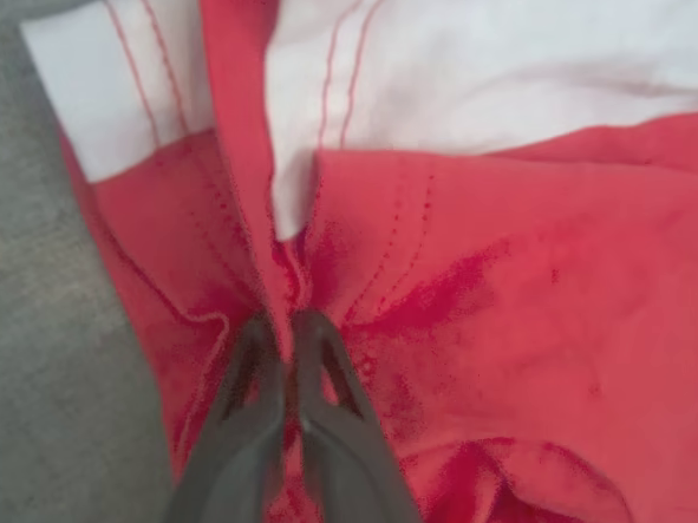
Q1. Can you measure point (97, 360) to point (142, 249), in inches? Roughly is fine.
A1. About 1 in.

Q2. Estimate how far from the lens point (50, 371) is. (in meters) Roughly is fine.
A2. About 0.10 m.

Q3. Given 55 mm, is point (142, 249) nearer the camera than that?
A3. No.

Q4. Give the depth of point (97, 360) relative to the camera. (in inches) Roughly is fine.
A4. About 4 in.

